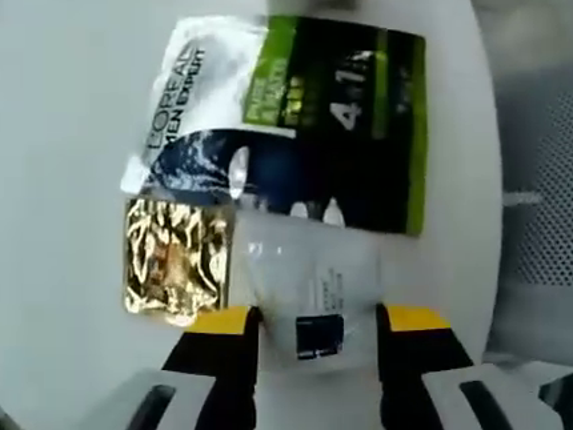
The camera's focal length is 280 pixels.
Input: Pixel (304, 361) and pixel (401, 330): which is further from the camera? Tell me briefly.
Output: The farther one is pixel (304, 361).
Input: Find the depth of pixel (292, 254). Answer in m. A rough figure will do. Tell me briefly.
Output: Close to 0.13 m.
Input: What's the distance from my viewpoint to pixel (372, 333) in m? A rough figure will do. Tell me briefly.
Output: About 0.12 m from the camera.
Input: Between pixel (197, 308) and pixel (304, 361), how far is it in m? A rough figure will do. Tell me briefly.
Output: Approximately 0.06 m.
Input: i need the depth for pixel (199, 117)
Answer in m. A rough figure will do. Tell me briefly.
Output: The depth is 0.14 m.
